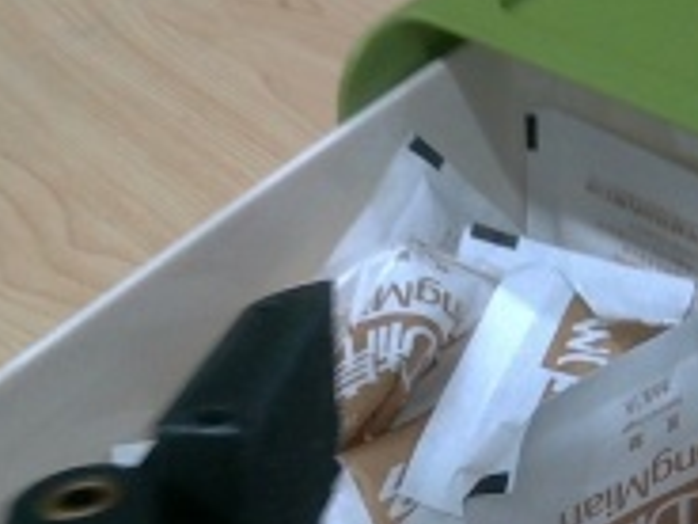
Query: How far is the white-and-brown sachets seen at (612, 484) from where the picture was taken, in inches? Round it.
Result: 5 inches
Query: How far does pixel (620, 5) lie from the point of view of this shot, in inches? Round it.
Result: 6 inches
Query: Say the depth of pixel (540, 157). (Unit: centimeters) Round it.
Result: 18 centimeters
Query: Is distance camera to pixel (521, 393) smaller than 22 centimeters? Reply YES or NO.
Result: YES
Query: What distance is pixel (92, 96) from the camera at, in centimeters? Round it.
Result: 37 centimeters
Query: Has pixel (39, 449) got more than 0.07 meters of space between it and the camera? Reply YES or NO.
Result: YES
